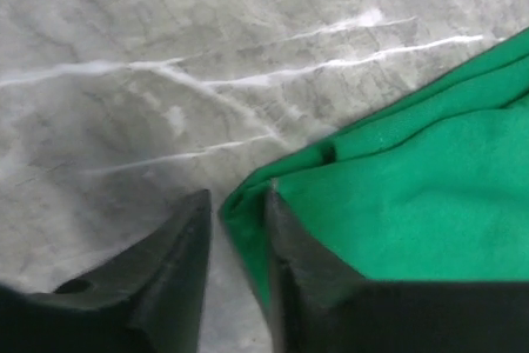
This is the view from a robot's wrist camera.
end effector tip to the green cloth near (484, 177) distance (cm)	9
